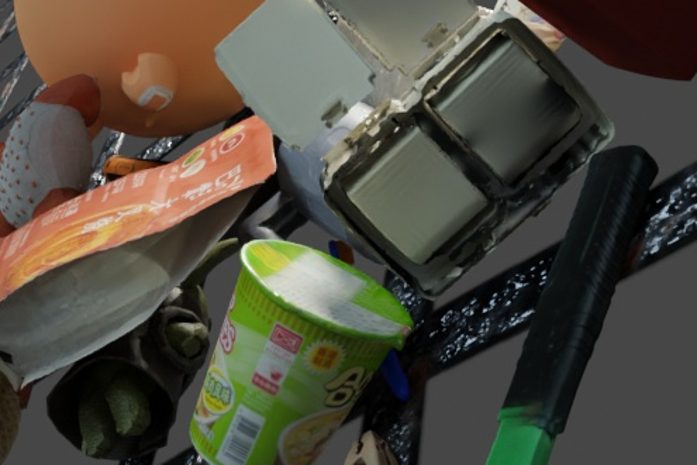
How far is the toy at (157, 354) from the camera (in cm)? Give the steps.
Edges: (46, 407), (242, 242)
Real span parallel to the image plane: about 17.4 cm
Span in the image = sqrt((242 - 46)^2 + (407 - 242)^2) = 256 px
Focal length: about 1290 px
Depth = focal length * real span / span in the image = 1290 * 17.4 / 256 = 87.7 cm
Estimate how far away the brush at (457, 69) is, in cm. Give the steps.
Edges: (337, 119), (571, 99)
Real span parallel to the image plane: about 15.3 cm
Span in the image = sqrt((571 - 337)^2 + (119 - 99)^2) = 235 px
Depth = focal length * real span / span in the image = 1290 * 15.3 / 235 = 84.0 cm
